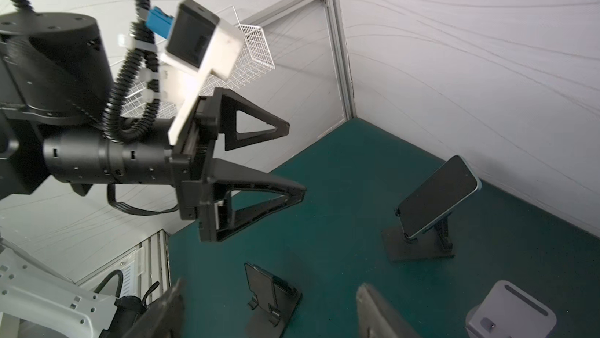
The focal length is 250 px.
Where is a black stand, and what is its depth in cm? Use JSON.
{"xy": [285, 296], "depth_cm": 49.6}
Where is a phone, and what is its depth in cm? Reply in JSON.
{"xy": [454, 182], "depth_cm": 38.6}
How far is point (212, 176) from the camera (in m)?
0.166
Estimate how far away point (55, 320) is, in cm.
36.5
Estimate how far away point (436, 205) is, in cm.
40.3
